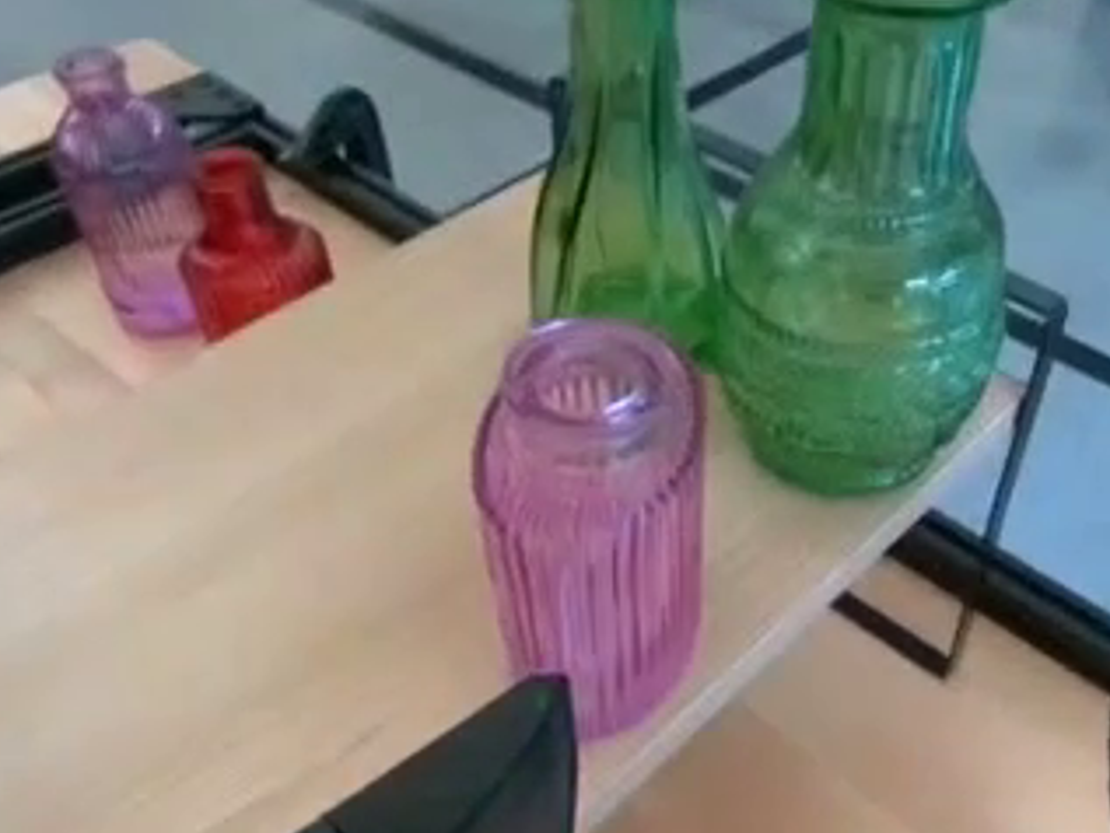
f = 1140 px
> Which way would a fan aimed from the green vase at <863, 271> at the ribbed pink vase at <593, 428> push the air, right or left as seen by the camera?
Left.
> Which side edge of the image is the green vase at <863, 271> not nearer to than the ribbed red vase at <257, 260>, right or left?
Left.
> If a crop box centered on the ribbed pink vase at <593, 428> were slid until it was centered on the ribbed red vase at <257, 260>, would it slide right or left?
Left.
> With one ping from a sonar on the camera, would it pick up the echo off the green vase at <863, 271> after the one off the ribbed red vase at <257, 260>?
No.
